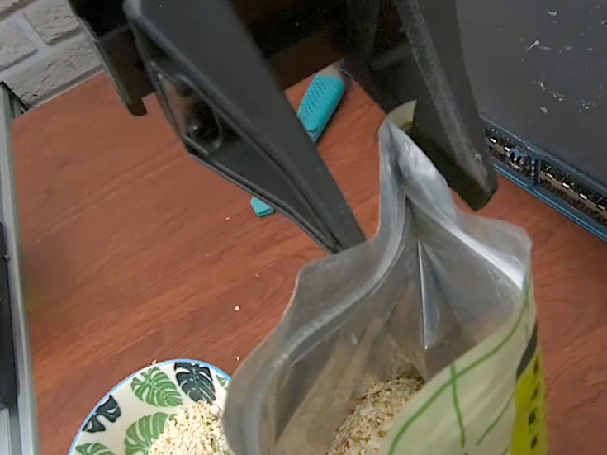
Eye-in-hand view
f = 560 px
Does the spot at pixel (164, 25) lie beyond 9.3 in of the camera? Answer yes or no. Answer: No
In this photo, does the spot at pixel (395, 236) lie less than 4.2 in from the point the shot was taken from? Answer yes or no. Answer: No
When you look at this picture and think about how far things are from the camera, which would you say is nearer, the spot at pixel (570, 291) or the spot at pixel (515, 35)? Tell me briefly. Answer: The spot at pixel (570, 291).
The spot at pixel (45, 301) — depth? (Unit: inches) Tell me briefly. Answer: Depth: 20.0 in.
